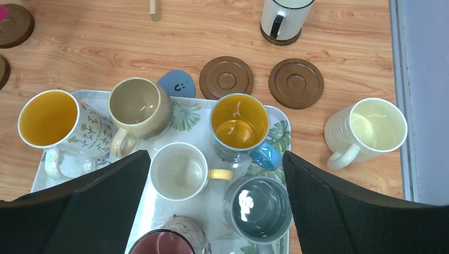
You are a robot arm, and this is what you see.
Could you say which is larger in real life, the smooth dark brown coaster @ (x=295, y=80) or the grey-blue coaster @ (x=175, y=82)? smooth dark brown coaster
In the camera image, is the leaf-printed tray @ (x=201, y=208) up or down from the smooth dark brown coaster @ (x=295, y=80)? down
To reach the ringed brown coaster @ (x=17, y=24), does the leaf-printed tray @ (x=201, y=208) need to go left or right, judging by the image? left
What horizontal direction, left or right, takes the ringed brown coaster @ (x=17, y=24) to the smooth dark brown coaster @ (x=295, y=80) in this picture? right
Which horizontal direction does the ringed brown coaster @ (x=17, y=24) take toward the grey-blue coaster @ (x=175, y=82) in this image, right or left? right
